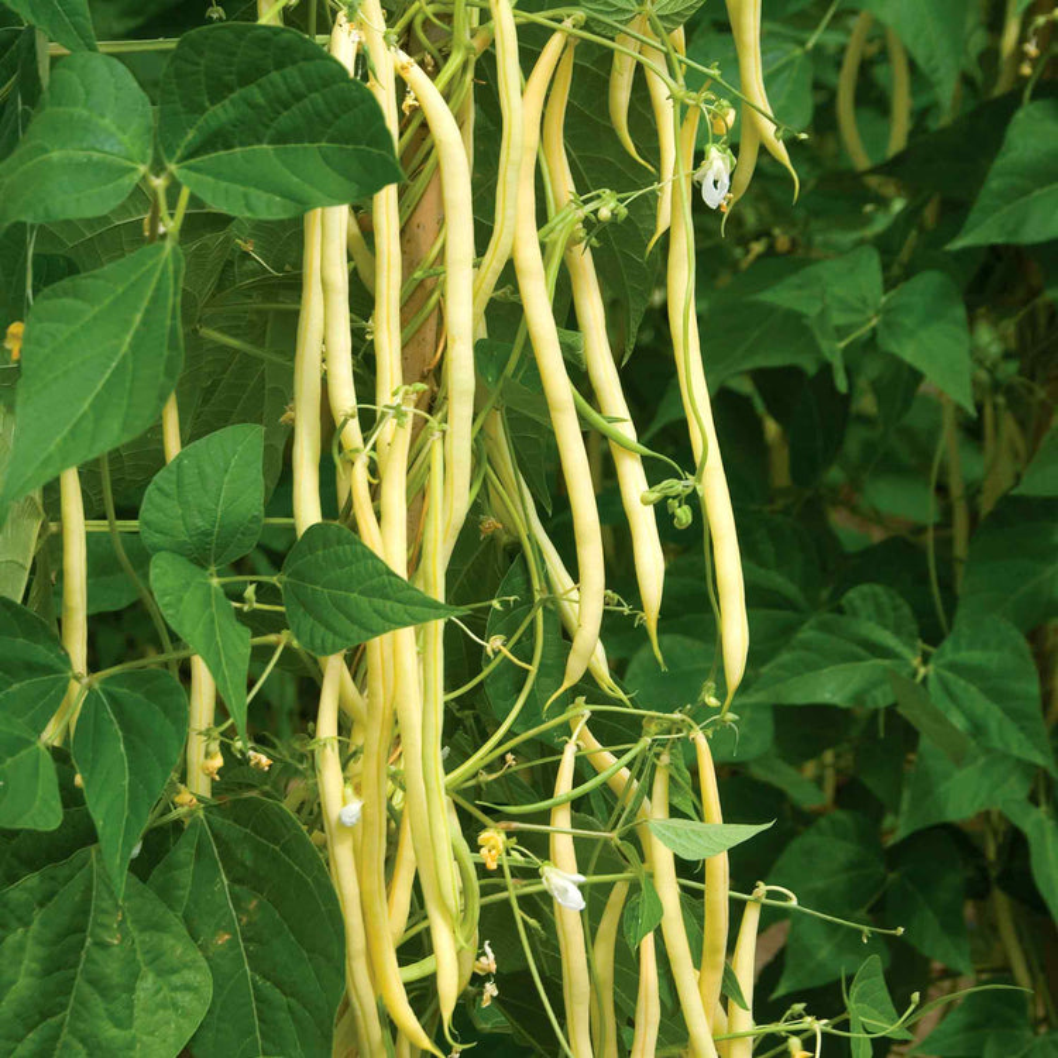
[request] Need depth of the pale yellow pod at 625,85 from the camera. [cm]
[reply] 73.9 cm
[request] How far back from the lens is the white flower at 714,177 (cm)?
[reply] 67.7 cm
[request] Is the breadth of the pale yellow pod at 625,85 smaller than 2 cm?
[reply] Yes
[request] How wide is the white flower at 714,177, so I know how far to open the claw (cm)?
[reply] 1.2 cm
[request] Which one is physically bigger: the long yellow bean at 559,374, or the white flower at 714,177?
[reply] The long yellow bean
